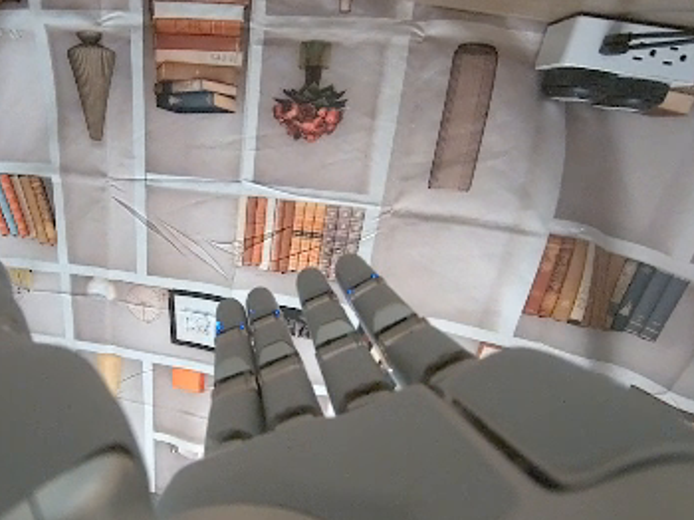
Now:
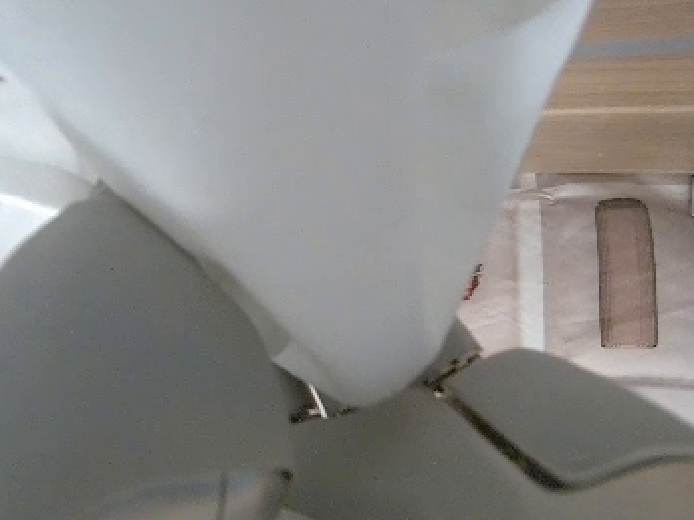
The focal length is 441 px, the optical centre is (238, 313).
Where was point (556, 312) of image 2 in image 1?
[400, 152]
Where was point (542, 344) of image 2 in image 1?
[384, 181]
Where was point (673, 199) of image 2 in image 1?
[525, 47]
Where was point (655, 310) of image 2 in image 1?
[476, 158]
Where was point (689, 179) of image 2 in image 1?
[543, 28]
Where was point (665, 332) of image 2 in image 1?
[478, 178]
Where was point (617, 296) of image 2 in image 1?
[451, 142]
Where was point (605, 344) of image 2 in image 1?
[431, 185]
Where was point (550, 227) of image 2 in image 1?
[412, 66]
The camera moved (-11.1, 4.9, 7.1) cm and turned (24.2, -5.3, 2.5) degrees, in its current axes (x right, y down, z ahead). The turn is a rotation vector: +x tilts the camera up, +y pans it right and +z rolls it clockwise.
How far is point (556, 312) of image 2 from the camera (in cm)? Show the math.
In image 1: (400, 152)
Lens distortion: small, but non-square pixels can throw off triangulation
Depth by eye ≈ 53.0 cm
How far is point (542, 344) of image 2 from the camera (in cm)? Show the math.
In image 1: (384, 181)
Lens distortion: small, but non-square pixels can throw off triangulation
Depth by eye ≈ 53.4 cm
